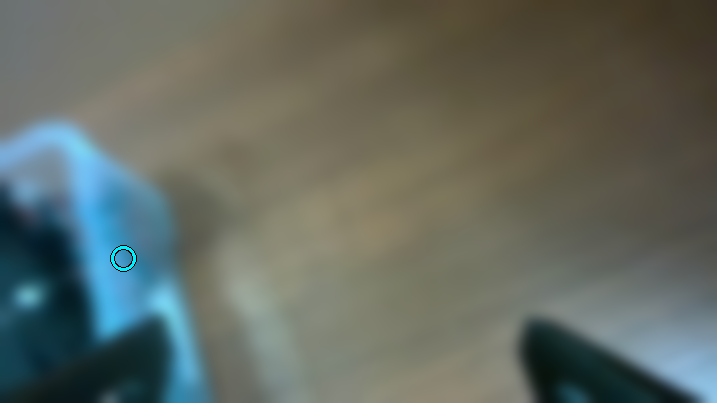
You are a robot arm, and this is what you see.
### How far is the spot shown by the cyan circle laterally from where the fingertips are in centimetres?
21.6 centimetres to the left

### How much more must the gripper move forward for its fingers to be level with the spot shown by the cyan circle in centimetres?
20.9 centimetres

